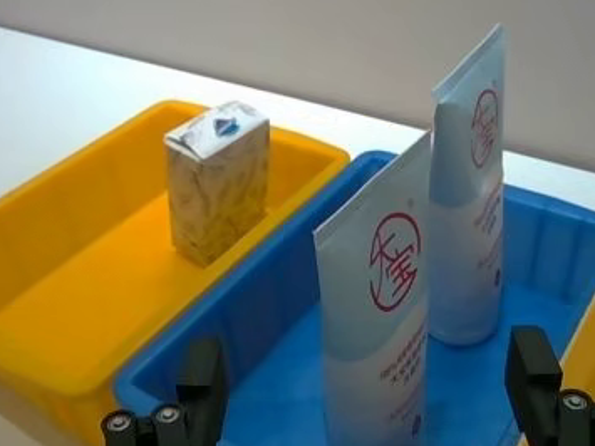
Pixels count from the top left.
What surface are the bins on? The bins are on a white surface.
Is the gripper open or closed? The gripper is open.
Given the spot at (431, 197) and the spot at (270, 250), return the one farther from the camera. The spot at (270, 250).
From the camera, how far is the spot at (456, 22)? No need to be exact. 526 mm.
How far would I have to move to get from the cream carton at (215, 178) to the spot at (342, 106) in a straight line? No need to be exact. 264 mm.
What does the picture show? A gripper is over a blue bin holding two pale tubes with red logos, next to a yellow bin with a small patterned box in it.
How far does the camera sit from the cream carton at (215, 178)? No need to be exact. 409 mm.
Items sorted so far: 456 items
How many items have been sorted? 456 items have been sorted so far.
